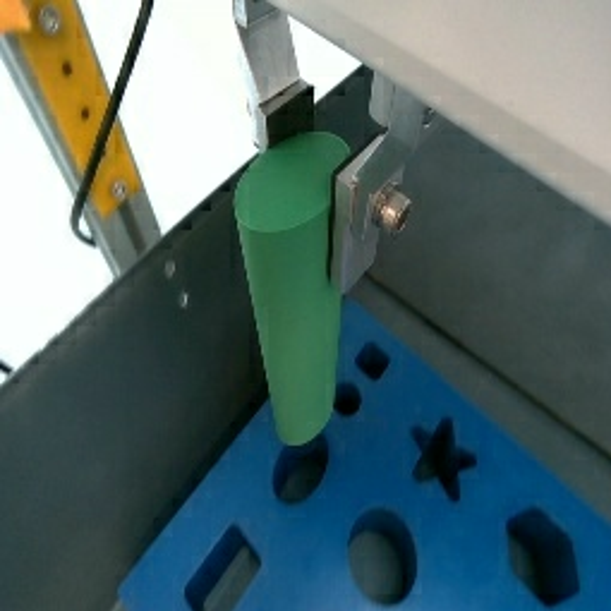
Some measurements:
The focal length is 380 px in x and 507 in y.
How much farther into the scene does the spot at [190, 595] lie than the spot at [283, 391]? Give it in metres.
0.040
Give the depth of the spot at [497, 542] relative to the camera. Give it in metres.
0.232
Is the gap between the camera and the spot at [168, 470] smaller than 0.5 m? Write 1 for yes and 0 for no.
1
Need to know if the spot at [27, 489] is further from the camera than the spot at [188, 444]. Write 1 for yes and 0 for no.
0
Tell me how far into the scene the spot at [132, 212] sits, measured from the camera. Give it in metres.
0.265
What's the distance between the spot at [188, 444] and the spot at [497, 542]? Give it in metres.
0.217
